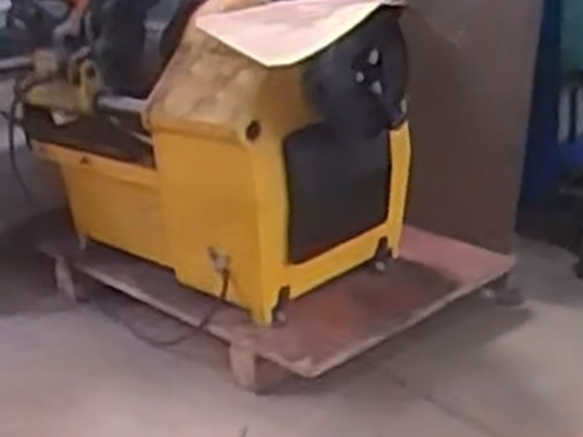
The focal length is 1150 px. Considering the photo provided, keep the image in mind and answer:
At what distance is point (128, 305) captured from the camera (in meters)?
1.782

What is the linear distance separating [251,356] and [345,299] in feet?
0.511

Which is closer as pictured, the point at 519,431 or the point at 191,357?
the point at 519,431

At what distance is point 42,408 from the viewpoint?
1603 mm

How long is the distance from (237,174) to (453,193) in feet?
1.515

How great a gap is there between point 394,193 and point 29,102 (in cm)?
58.9

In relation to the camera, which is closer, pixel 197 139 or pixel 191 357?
pixel 197 139

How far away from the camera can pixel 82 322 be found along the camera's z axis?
1.823 m

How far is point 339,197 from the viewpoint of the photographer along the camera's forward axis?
1.592 meters

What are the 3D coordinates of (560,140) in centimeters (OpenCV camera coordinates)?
(46.8, -13.4, 202.5)

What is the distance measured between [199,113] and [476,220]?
0.550 metres

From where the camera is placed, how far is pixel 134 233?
172.1cm

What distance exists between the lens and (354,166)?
5.130ft

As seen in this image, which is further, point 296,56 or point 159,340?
point 159,340

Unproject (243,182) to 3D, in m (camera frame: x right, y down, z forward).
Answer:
(-0.061, -0.045, 1.469)

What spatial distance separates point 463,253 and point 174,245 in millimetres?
419

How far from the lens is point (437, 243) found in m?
1.727

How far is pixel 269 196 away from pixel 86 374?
0.421 meters

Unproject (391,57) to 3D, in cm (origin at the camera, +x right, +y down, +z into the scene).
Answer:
(12.7, -20.4, 148.5)

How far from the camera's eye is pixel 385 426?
146.6 centimetres

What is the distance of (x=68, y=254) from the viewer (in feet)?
6.073
